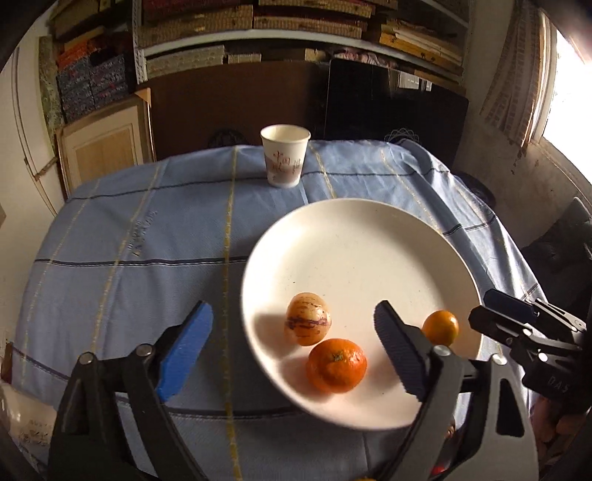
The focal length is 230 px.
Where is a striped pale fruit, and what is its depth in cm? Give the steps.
Pixel: (306, 318)
Edges: (286, 316), (331, 323)
Size in pixels = √((331 − 286)² + (323 − 316)²) = 46 px
Physical size ≈ 3.5 cm
Distance = focal length × physical size ÷ size in pixels = 230 × 3.5 ÷ 46 = 17.5 cm
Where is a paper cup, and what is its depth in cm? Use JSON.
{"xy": [283, 155], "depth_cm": 30.3}
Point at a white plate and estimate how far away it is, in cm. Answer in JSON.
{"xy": [370, 259], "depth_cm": 25.8}
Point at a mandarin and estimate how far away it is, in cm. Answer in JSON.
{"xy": [337, 364], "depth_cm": 14.0}
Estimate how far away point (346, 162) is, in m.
0.411
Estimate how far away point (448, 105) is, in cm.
93.0
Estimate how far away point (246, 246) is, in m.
0.267
